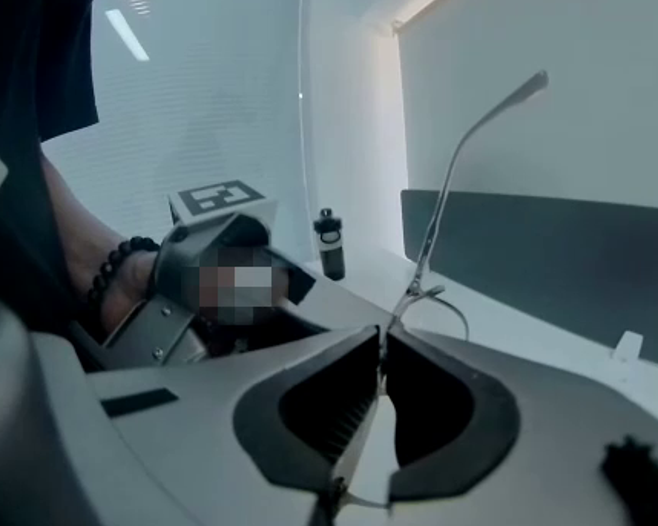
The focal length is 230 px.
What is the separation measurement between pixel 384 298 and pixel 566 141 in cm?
59.6

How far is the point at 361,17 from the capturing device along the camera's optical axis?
65.1 cm

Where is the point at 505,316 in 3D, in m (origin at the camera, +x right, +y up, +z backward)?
(0.354, -0.131, -0.399)

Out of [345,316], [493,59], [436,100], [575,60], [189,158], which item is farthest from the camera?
[189,158]

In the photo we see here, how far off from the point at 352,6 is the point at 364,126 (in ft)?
1.907

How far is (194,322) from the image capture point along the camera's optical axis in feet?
0.378

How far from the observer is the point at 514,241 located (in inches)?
14.09

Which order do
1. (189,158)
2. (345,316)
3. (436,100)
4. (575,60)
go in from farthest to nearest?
(189,158) → (436,100) → (575,60) → (345,316)

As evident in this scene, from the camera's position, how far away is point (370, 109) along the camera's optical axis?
0.809 meters

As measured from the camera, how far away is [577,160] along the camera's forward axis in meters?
0.289

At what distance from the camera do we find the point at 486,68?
405 mm

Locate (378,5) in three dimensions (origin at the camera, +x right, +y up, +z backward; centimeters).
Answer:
(13.9, 103.7, -56.5)

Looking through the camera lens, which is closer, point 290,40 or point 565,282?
point 565,282

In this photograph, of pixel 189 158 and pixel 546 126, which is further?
pixel 189 158

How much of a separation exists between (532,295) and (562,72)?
0.523 meters

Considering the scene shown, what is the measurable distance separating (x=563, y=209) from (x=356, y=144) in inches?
30.52

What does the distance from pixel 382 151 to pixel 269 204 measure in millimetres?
872

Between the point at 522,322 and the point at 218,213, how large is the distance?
1.717 feet

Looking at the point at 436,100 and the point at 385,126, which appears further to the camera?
the point at 385,126

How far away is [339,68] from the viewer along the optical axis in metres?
0.732

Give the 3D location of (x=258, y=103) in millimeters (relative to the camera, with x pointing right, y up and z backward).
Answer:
(-295, 576, -743)

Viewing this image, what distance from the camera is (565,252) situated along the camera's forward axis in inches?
10.38

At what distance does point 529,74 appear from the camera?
0.997 feet
